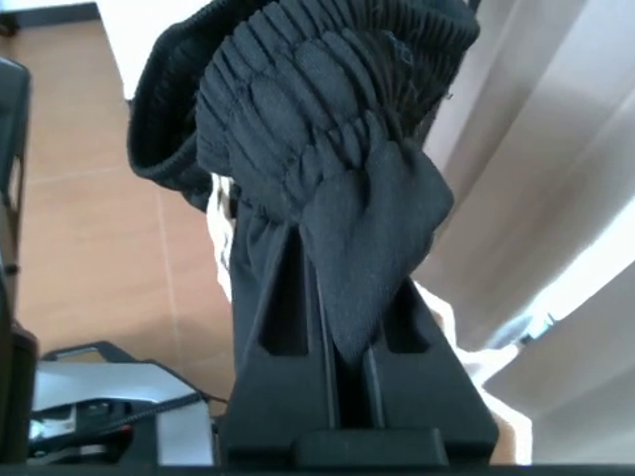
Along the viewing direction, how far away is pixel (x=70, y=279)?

Its depth is about 1.278 metres.

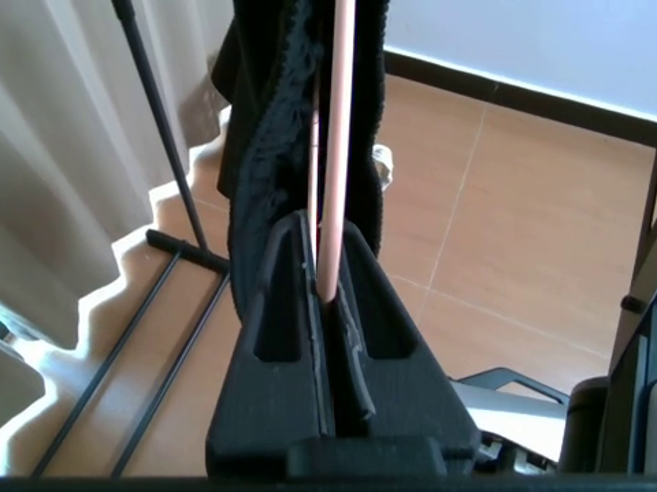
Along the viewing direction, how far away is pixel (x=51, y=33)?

Its depth is about 0.711 metres.

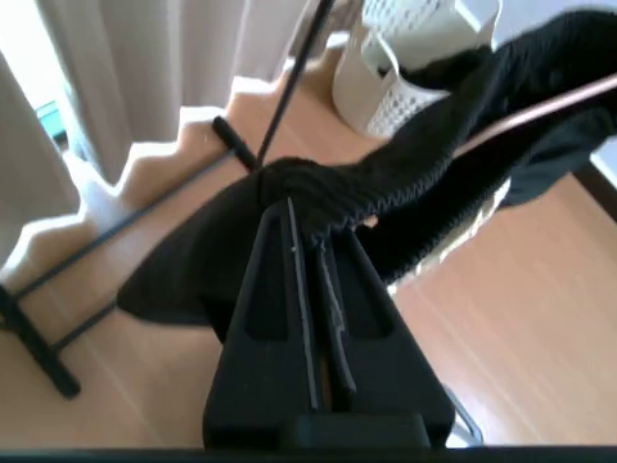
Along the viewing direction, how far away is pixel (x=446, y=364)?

Its depth is about 1.299 metres.

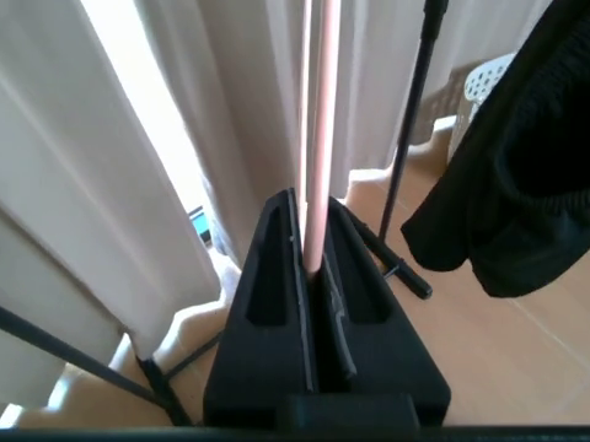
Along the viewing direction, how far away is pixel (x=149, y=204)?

Its depth is about 0.787 metres.

